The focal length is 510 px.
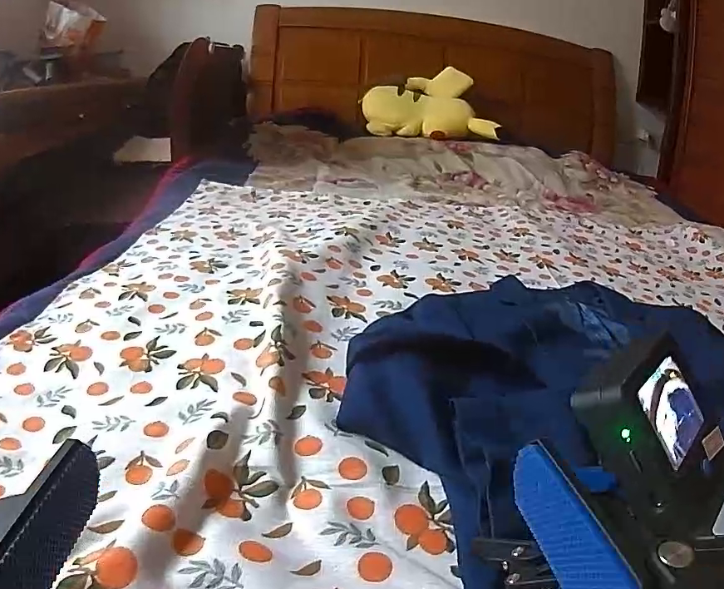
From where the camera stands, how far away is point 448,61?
5.954 feet

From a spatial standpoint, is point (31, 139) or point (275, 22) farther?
point (275, 22)

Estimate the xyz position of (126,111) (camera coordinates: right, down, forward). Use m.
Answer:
(-0.847, -0.676, 1.647)

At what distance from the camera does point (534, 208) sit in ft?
3.945

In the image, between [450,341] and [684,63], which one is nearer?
[450,341]

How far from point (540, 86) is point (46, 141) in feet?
5.844

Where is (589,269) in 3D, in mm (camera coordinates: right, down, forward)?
(401, -45, 836)

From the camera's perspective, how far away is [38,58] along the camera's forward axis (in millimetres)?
1363

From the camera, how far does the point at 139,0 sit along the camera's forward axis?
68.71 inches

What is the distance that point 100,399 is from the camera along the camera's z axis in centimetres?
39.6

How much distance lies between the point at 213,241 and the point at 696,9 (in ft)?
6.004

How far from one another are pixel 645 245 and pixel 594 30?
1.372 metres

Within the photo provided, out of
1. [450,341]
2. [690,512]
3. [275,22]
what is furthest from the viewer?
[275,22]

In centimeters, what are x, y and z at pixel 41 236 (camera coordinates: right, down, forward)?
(-77.9, -14.5, 106.9)

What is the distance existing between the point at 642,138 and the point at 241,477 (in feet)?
7.631

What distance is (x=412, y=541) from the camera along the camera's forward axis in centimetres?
30.5

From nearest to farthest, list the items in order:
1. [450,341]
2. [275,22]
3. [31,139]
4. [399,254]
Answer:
1. [450,341]
2. [399,254]
3. [31,139]
4. [275,22]

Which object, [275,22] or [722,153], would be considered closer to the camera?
[722,153]

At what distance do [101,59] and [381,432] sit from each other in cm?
206.8

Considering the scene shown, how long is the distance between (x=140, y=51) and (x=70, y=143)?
76.9 centimetres

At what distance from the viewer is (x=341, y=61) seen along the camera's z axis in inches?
71.05

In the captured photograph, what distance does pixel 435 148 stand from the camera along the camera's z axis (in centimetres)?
161.6

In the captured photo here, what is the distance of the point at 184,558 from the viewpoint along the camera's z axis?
0.839 ft
